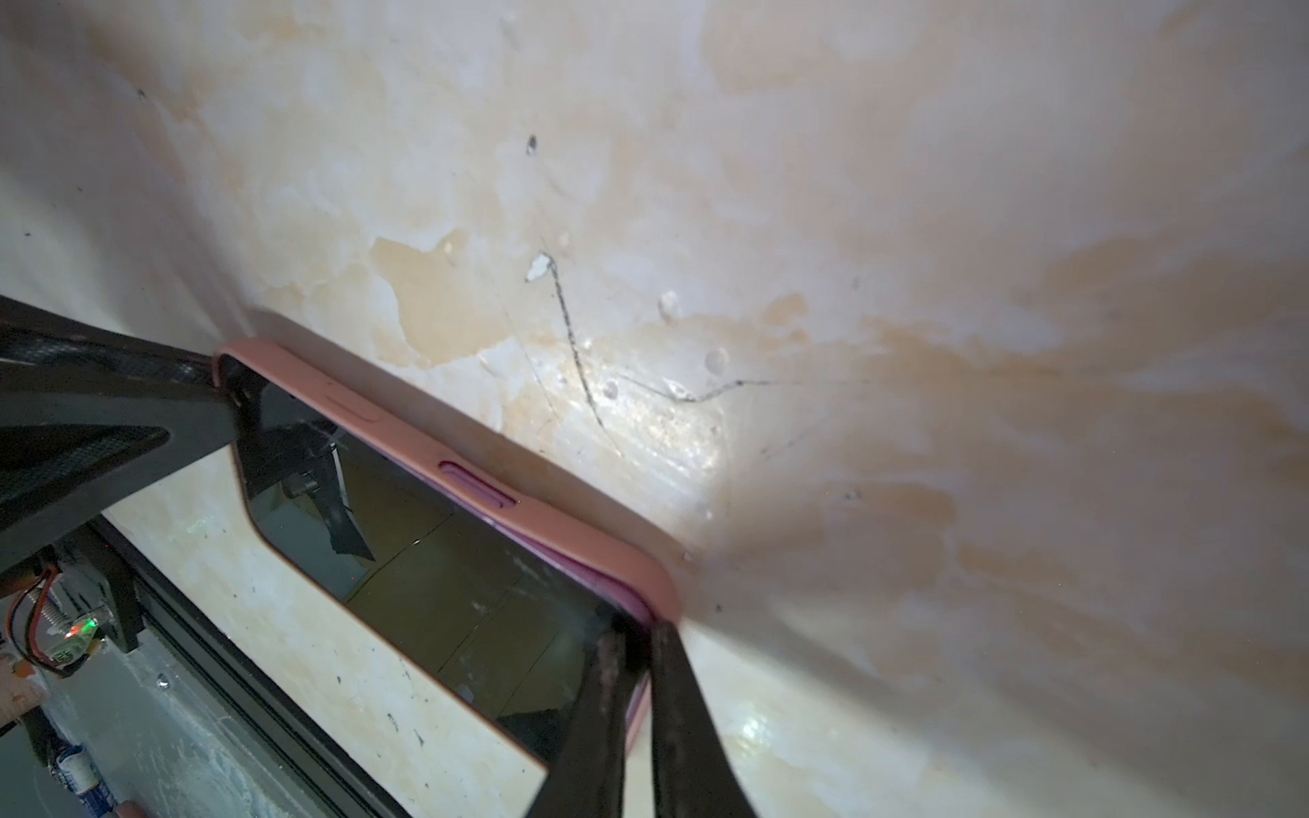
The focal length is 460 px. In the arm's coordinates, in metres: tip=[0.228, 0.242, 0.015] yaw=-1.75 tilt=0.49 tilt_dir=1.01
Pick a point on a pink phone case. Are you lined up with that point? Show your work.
Pink phone case: at (620, 572)
Spot straight below the gripper: (654, 607)
Gap right in the picture ≈ -0.003 m
Gap up in the picture ≈ 0.014 m
Picture right, in the arm's axes = (cos(yaw), sin(yaw)) = (cos(-1.75), sin(-1.75)) = (-0.178, -0.984)
Picture up, in the arm's axes = (-sin(yaw), cos(yaw)) = (0.984, -0.178)
Move = gap right · picture right + gap up · picture up = -0.003 · (-0.178, -0.984) + 0.014 · (0.984, -0.178) = (0.014, 0.000) m
New position = tip + move = (0.228, 0.242) + (0.014, 0.000) = (0.242, 0.242) m
Length of the move = √(0.014² + 0.000²) = 0.014 m
Lined up (within 0.02 m)? 0.014 < 0.02, so yes
